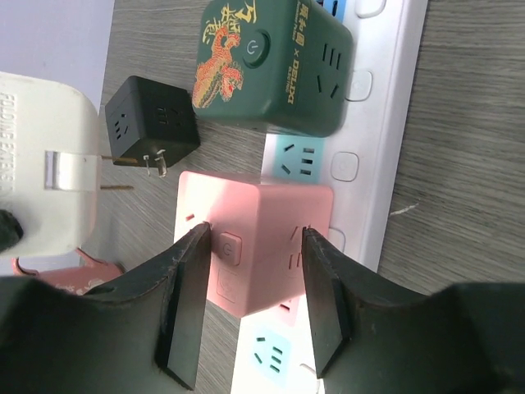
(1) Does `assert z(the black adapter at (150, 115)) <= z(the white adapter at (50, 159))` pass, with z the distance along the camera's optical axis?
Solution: no
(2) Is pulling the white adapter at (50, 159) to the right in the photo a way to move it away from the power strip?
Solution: no
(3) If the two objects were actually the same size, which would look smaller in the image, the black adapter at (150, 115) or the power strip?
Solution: the black adapter
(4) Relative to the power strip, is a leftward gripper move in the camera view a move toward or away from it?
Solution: away from
